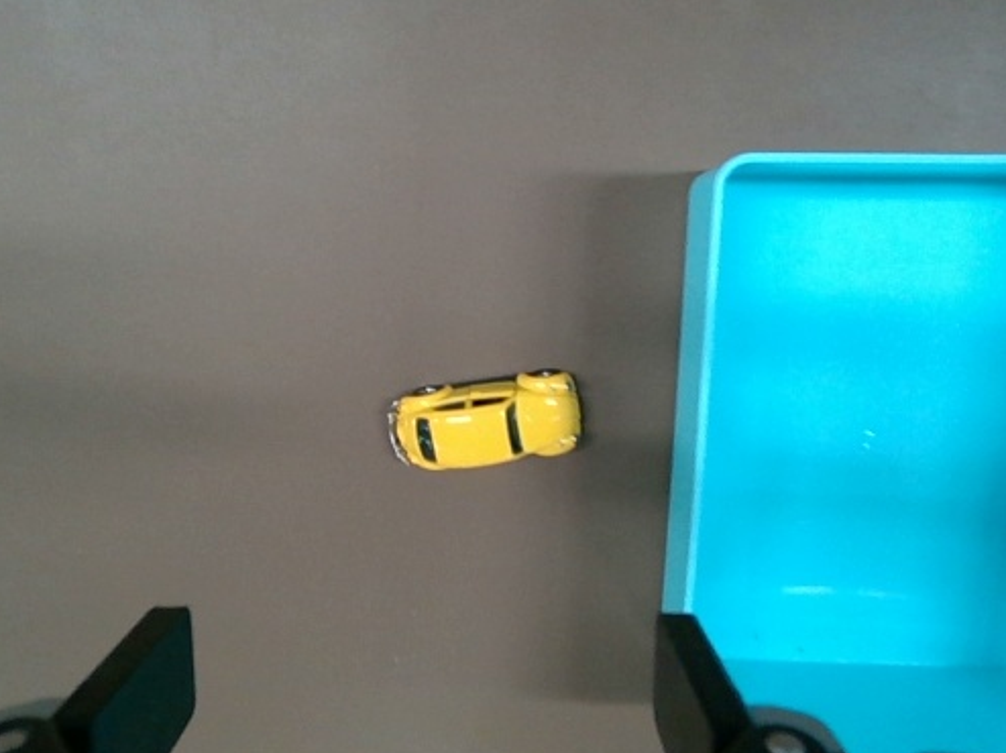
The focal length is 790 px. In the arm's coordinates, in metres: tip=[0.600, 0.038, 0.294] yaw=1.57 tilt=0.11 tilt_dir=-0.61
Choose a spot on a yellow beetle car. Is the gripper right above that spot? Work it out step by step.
Yellow beetle car: pixel (499, 420)
Spot straight below the gripper: (493, 337)
Error right in the image ~ 0.004 m
Error up in the image ~ -0.039 m
Image right, in the arm's axes = (cos(yaw), sin(yaw)) = (cos(1.57), sin(1.57)) = (0.001, 1.000)
Image up, in the arm's axes = (-sin(yaw), cos(yaw)) = (-1.000, 0.001)
Move = error right * image right + error up * image up = 0.004 * (0.001, 1.000) + (-0.039) * (-1.000, 0.001) = (0.039, 0.004) m
Goal = tip + move = (0.600, 0.038) + (0.039, 0.004) = (0.639, 0.042) m
Distance to move = sqrt(0.039**2 + 0.004**2) = 0.039 m
Lined up (within 0.02 m)? 0.039 >= 0.02, so no
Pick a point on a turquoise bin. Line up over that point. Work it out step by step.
Turquoise bin: pixel (901, 507)
Spot straight below the gripper: (493, 337)
Error right in the image ~ 0.241 m
Error up in the image ~ -0.103 m
Image right, in the arm's axes = (cos(yaw), sin(yaw)) = (cos(1.57), sin(1.57)) = (0.001, 1.000)
Image up, in the arm's axes = (-sin(yaw), cos(yaw)) = (-1.000, 0.001)
Move = error right * image right + error up * image up = 0.241 * (0.001, 1.000) + (-0.103) * (-1.000, 0.001) = (0.103, 0.241) m
Goal = tip + move = (0.600, 0.038) + (0.103, 0.241) = (0.703, 0.279) m
Distance to move = sqrt(0.103**2 + 0.241**2) = 0.262 m
Lined up before moving (within 0.02 m)? 0.262 >= 0.02, so no
